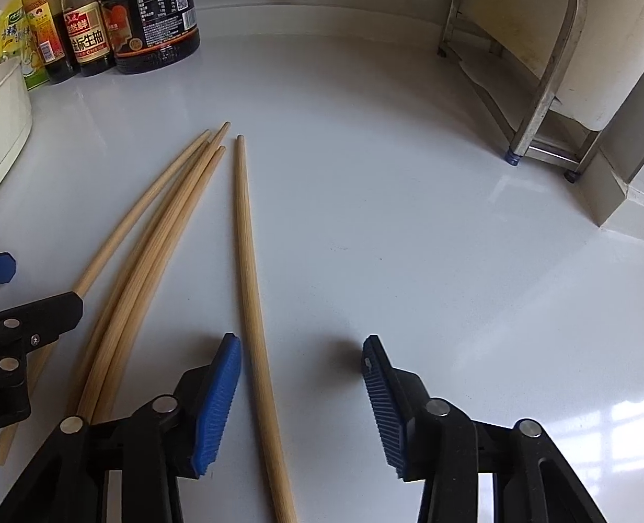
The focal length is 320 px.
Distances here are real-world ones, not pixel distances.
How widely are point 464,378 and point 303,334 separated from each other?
0.072 m

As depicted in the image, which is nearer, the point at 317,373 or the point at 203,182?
the point at 317,373

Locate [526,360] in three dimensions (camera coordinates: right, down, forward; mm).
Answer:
(99, 46, 126)

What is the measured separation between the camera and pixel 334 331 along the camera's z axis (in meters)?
0.129

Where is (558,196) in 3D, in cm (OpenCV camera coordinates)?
(18.0, -5.1, 19.2)

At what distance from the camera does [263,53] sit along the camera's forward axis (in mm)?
271

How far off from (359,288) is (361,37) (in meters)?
0.326

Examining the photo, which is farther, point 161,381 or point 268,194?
point 268,194

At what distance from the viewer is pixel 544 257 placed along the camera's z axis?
0.159 meters

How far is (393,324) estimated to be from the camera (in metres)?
0.132

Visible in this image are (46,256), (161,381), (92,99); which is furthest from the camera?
(92,99)

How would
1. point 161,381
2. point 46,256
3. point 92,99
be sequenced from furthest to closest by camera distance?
point 92,99
point 46,256
point 161,381

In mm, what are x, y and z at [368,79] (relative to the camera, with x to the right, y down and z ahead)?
(43, -160, 249)

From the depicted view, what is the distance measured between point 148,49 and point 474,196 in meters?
0.317

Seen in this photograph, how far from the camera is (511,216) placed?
17.4 centimetres

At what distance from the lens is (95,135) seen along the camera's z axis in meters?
0.194

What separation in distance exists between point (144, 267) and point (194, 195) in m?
0.049

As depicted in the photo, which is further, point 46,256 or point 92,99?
point 92,99

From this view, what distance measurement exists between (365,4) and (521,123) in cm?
23.8

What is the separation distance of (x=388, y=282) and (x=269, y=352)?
0.060m

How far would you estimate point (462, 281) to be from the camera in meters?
0.146

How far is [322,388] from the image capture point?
11.6cm

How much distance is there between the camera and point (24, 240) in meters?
0.139
